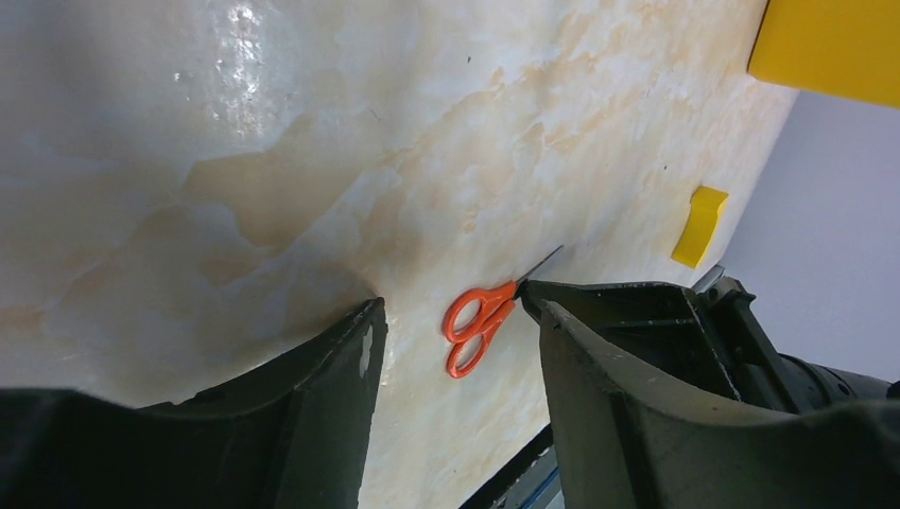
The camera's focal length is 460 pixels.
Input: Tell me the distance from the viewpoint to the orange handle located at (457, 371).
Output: 21.3 centimeters.
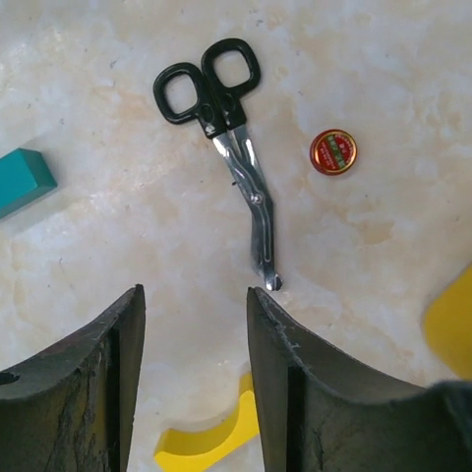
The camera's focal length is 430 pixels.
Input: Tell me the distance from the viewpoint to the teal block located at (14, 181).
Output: 24.0 centimeters.
